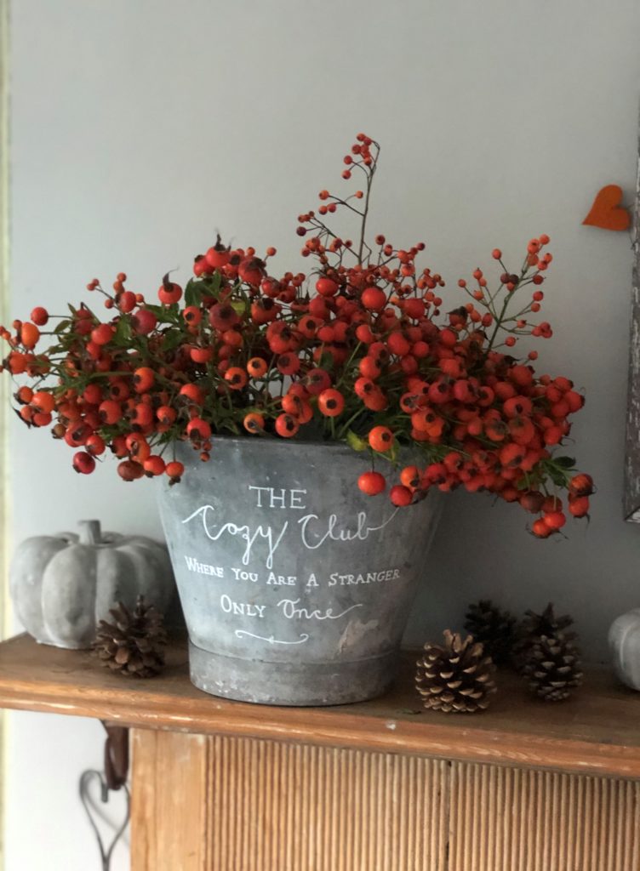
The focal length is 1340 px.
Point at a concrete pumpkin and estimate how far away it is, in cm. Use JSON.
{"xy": [85, 581], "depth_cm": 111.7}
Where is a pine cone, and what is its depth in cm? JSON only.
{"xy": [455, 675], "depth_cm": 100.1}
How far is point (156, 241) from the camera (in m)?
1.227
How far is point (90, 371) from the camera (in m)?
0.944
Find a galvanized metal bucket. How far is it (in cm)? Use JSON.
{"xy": [292, 571], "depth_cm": 97.0}
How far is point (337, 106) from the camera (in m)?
1.181
